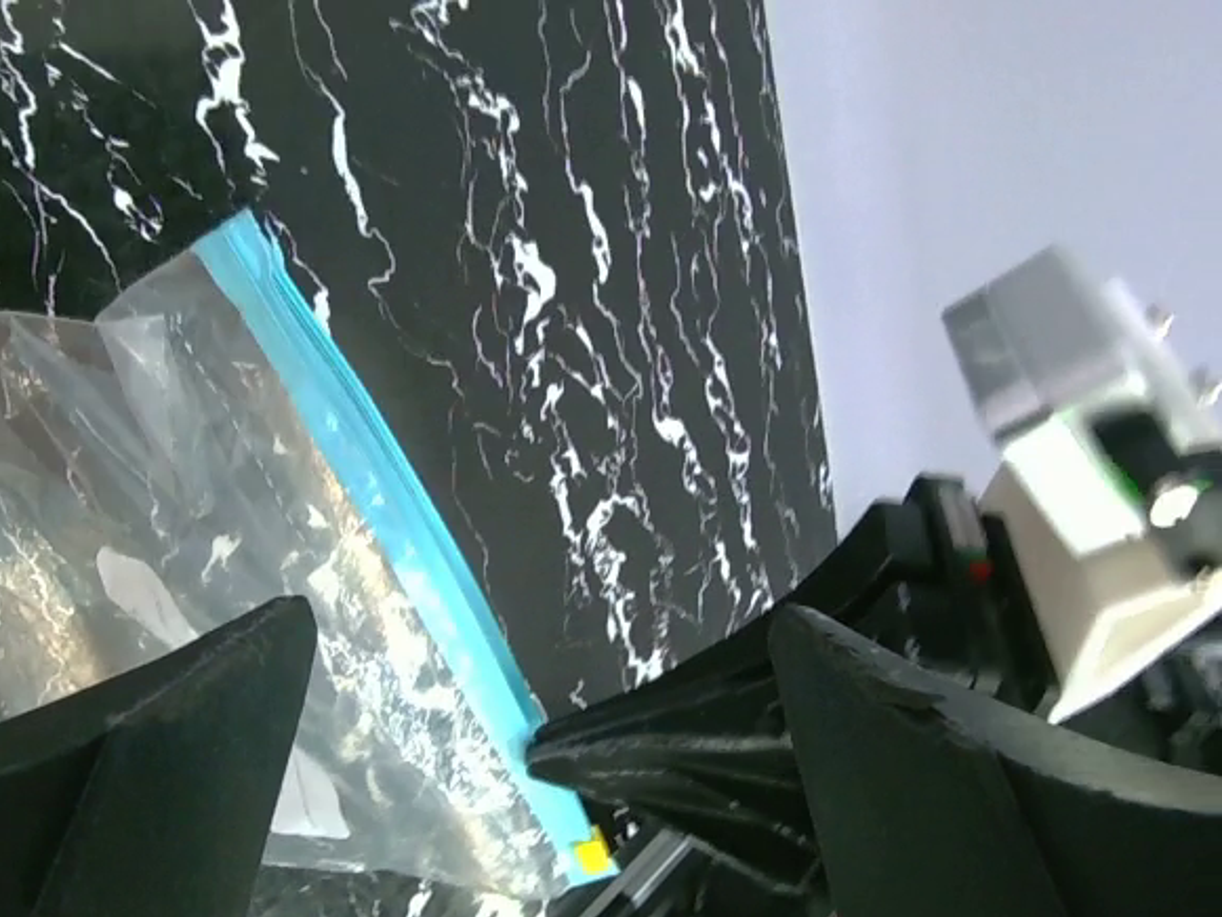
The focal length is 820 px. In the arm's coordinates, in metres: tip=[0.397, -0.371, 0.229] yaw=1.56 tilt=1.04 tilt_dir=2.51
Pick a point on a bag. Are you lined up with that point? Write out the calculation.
Bag: at (135, 474)
Spot straight below the gripper: (139, 523)
Offset right in the image ~ -0.002 m
Offset up in the image ~ 0.018 m
Image right, in the arm's axes = (cos(yaw), sin(yaw)) = (cos(1.56), sin(1.56)) = (0.011, 1.000)
Image up, in the arm's axes = (-sin(yaw), cos(yaw)) = (-1.000, 0.011)
Move = offset right * image right + offset up * image up = -0.002 * (0.011, 1.000) + 0.018 * (-1.000, 0.011) = (-0.018, -0.002) m
Goal = tip + move = (0.397, -0.371) + (-0.018, -0.002) = (0.379, -0.373) m
Length of the move = sqrt((-0.018)**2 + (-0.002)**2) = 0.018 m
Lined up (within 0.02 m)? 0.018 < 0.02, so yes
